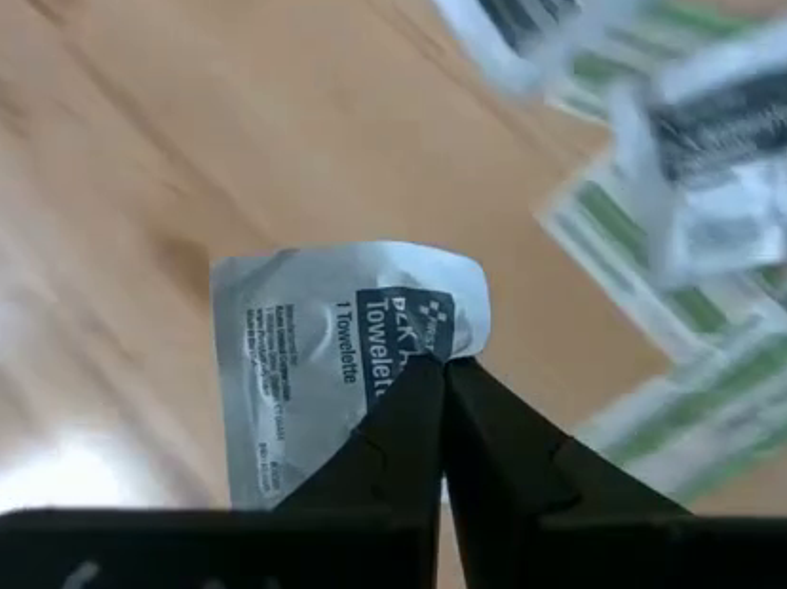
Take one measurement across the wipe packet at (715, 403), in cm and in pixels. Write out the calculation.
Physical span ~ 3.1 cm
Endpoints: (688, 362), (755, 462)
Apparent span = sqrt((755 - 688)**2 + (462 - 362)**2) = 120 px
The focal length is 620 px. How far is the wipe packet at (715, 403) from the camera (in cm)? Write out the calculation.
Depth = focal length * physical span / apparent span = 620 * 3.1 / 120 = 16.0 cm
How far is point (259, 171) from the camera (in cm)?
20.5
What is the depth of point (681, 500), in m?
0.17
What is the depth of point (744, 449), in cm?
16.2
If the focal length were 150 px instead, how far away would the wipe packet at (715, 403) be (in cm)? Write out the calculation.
Depth = focal length * physical span / apparent span = 150 * 3.1 / 120 = 3.9 cm
